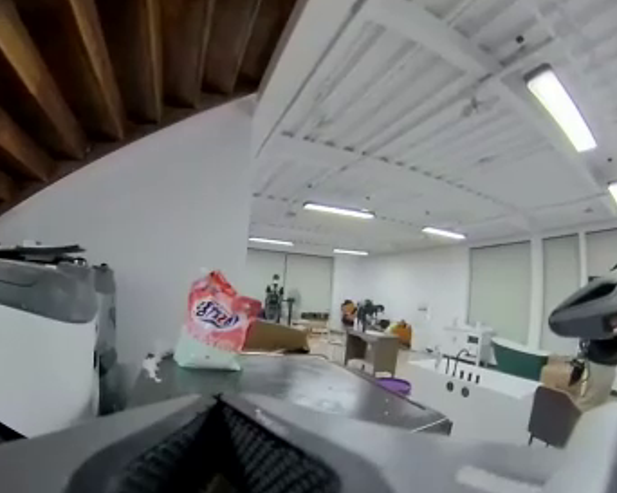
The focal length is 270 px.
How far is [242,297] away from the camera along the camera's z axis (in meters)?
0.644

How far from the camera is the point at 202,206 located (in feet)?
5.544

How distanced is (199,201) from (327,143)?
1.737 metres

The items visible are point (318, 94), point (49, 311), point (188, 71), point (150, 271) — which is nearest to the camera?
point (49, 311)

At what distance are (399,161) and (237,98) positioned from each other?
2.151 meters

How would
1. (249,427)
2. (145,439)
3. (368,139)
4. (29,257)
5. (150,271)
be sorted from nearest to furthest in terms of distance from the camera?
(145,439) < (249,427) < (29,257) < (150,271) < (368,139)

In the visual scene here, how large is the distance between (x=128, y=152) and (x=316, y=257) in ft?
16.538

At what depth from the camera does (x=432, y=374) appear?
10.102 feet

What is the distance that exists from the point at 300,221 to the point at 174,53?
13.181ft

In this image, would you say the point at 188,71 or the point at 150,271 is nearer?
the point at 188,71

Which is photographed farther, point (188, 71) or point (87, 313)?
point (188, 71)

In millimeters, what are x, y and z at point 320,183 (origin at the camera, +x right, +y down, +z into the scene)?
(180, -875, 3885)

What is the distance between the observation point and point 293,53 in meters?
1.411

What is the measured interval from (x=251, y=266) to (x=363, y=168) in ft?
10.113

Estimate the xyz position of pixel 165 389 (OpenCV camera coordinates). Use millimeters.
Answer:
(-260, 282, 432)

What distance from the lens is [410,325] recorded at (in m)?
6.249

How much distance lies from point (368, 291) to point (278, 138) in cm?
474.7

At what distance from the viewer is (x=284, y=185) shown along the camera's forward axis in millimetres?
3982

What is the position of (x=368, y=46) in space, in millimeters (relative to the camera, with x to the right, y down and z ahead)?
(472, -1279, 1641)

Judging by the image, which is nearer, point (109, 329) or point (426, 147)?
point (109, 329)

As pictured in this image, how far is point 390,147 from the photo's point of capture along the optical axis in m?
2.981

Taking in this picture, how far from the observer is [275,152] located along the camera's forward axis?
112.97 inches

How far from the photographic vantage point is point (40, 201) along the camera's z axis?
3.658 ft
